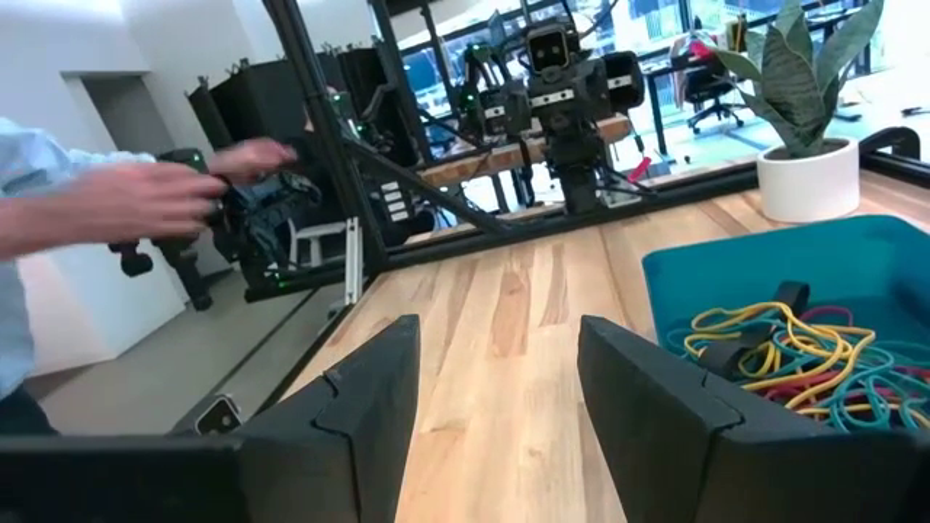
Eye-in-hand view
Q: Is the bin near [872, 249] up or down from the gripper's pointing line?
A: down
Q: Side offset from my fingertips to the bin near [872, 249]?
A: right: 31.4 centimeters
